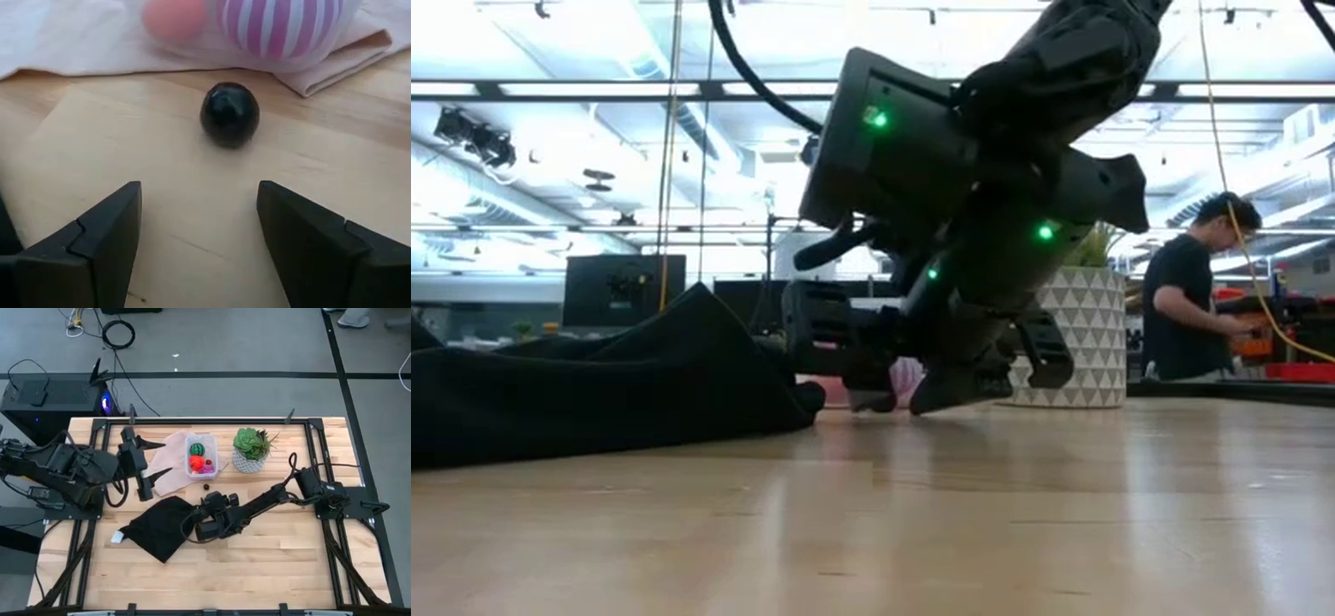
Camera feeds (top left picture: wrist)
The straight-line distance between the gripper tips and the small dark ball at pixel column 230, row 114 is 3.0 centimeters.
